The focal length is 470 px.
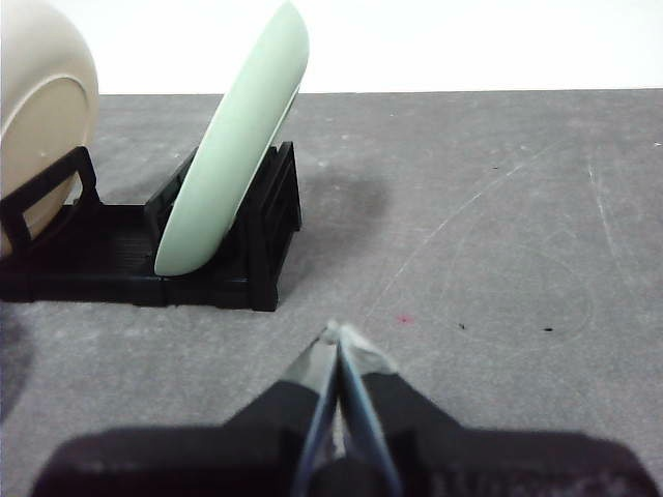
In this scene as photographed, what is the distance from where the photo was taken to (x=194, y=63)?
0.738m

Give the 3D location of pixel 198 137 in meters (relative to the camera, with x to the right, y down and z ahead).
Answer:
(-0.181, -0.141, 0.599)

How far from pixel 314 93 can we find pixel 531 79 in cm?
32.9

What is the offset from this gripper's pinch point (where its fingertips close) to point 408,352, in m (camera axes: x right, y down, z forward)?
(0.042, 0.038, 0.149)

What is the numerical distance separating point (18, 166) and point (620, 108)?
2.188 ft

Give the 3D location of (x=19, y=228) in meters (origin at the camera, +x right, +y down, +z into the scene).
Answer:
(-0.219, -0.013, 0.321)

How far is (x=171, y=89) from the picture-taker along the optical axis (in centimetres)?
76.3

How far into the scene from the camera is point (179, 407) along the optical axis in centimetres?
25.7

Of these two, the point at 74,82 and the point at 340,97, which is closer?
the point at 74,82

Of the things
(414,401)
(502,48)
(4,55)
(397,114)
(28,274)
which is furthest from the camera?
(502,48)

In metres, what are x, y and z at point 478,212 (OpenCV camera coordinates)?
(0.123, -0.031, 0.415)

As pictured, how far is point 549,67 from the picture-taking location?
687 millimetres

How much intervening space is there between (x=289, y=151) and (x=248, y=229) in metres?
0.099

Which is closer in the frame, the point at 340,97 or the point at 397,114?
the point at 397,114

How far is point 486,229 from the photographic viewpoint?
0.391 meters

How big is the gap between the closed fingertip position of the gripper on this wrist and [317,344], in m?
0.020

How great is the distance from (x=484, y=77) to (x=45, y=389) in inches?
26.46

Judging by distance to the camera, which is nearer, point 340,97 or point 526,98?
point 526,98

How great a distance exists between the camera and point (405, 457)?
0.063 m

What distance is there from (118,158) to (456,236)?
0.405m

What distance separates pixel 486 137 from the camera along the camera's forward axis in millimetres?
556

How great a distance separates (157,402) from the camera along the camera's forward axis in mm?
261

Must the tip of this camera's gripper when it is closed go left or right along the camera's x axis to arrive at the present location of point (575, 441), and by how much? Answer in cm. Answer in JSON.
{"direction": "right", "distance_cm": 2.9}

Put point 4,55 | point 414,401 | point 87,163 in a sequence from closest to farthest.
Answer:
point 414,401 < point 4,55 < point 87,163

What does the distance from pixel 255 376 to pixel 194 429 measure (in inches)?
8.86

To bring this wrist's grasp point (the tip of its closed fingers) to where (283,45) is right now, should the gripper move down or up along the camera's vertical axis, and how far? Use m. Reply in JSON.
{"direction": "up", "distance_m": 0.133}

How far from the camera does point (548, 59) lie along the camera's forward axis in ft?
2.234
